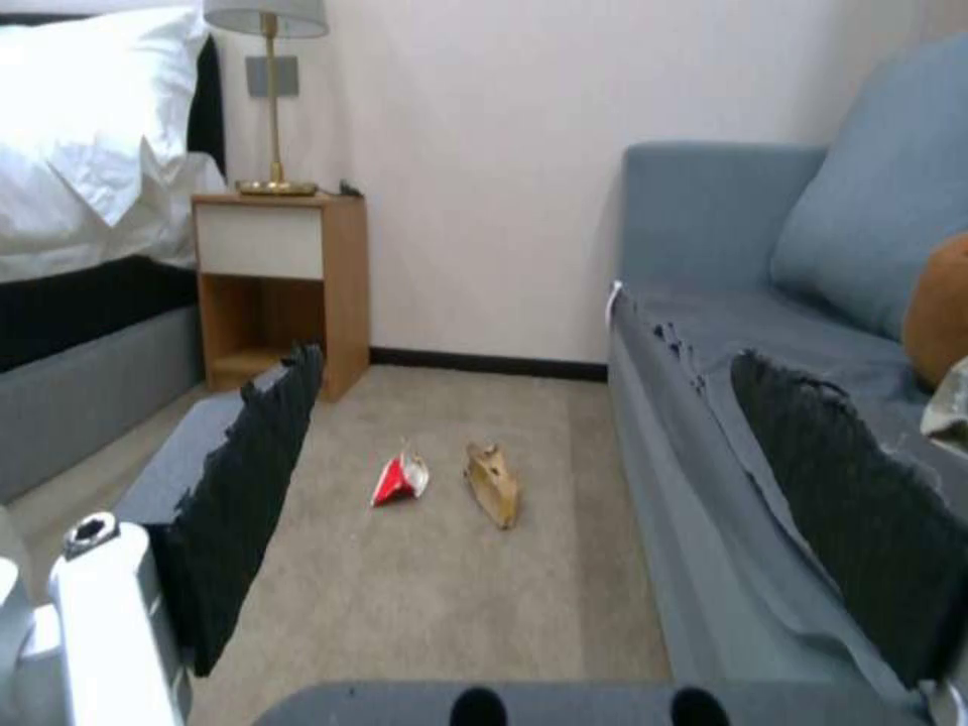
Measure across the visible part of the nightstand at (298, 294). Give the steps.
Real span ≈ 49.9 cm
Opposite edges: (199, 298), (369, 292)
Apparent span = √((369 - 199)² + (298 - 292)²) = 170 px
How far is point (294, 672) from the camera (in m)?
0.68
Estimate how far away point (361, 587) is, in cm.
81.9
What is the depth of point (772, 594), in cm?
33.8
